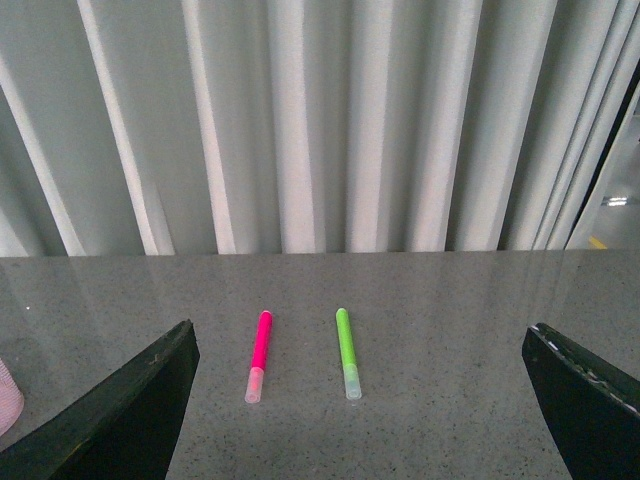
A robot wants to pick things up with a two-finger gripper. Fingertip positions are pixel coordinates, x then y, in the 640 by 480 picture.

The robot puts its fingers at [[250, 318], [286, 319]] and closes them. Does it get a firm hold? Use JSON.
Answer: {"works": false, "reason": "off_balance"}

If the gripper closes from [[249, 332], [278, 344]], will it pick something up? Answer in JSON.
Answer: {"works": true}

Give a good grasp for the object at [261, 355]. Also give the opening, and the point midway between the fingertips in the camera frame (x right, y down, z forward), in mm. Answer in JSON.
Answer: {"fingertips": [[246, 354], [277, 353]], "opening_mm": 36, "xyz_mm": [-69, 128, 467]}

